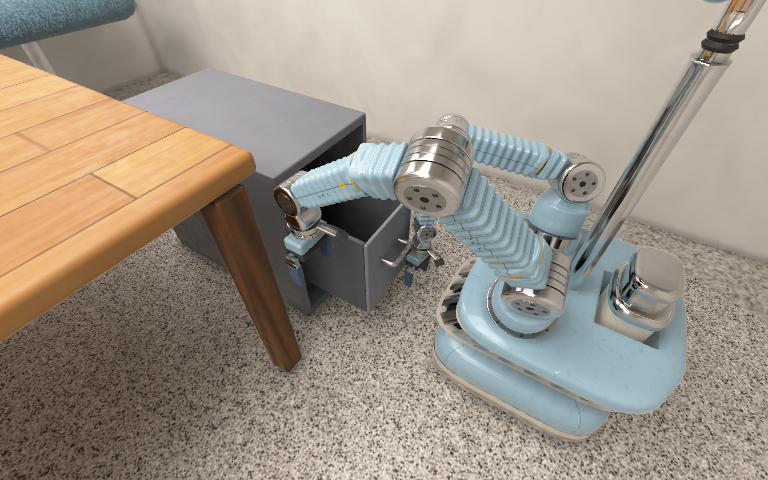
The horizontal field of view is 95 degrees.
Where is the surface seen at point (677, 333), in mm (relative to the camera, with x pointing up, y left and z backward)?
(-214, -670, -803)

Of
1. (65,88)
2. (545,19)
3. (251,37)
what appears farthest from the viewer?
(251,37)

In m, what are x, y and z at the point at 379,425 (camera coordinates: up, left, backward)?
(-0.530, 0.013, -1.005)

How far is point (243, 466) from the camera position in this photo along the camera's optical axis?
36.68 inches

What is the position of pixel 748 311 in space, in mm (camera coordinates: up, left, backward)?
(-261, -1332, -1285)

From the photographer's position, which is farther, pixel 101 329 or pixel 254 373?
pixel 101 329

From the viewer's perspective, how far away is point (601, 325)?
33.24 inches

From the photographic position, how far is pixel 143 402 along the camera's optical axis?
104.4 cm

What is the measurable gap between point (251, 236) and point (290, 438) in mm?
616

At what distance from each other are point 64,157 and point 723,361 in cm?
184.0

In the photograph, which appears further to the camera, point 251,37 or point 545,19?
point 251,37

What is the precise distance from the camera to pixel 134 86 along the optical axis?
2639 millimetres

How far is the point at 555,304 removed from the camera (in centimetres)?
61.9

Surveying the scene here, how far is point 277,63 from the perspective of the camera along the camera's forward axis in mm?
2164

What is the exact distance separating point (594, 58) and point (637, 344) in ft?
3.600

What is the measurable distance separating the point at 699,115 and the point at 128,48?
3.405 metres

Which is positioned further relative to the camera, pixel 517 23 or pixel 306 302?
pixel 517 23

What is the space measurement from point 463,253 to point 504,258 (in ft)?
3.001

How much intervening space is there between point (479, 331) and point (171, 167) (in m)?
0.708

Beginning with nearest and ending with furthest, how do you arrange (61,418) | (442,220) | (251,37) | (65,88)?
(442,220), (65,88), (61,418), (251,37)

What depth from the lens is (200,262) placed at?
4.685 ft

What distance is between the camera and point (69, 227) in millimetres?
501

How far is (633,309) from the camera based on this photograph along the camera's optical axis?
0.765 m
